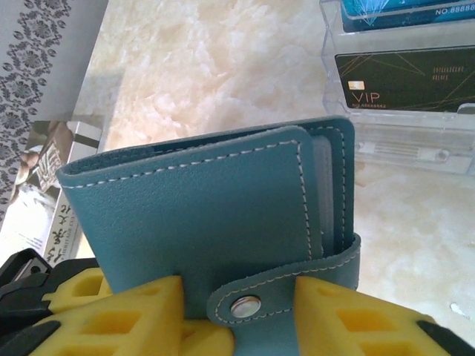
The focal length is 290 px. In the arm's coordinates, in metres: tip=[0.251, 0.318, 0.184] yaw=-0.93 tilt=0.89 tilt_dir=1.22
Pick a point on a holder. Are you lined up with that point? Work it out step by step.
Holder: pixel (208, 215)
Going straight down, the gripper lands at: (239, 291)
Gap right in the image ≈ 0.006 m (measured parallel to the ground, though from here the point appears left of the landing spot)
Gap up in the image ≈ 0.021 m
Image right, in the arm's axes = (cos(yaw), sin(yaw)) = (cos(-0.93), sin(-0.93)) = (0.598, -0.802)
Image up, in the arm's axes = (-sin(yaw), cos(yaw)) = (0.802, 0.598)
Move = gap right · image right + gap up · image up = 0.006 · (0.598, -0.802) + 0.021 · (0.802, 0.598) = (0.020, 0.008) m
Target = tip + move = (0.251, 0.318) + (0.020, 0.008) = (0.271, 0.326) m
Distance to move = √(0.020² + 0.008²) = 0.022 m
Lined up (within 0.02 m)? 0.022 ≥ 0.02, so no
